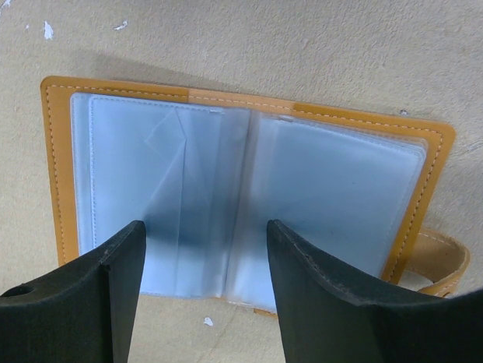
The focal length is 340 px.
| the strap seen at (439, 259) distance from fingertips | 0.096 m. |
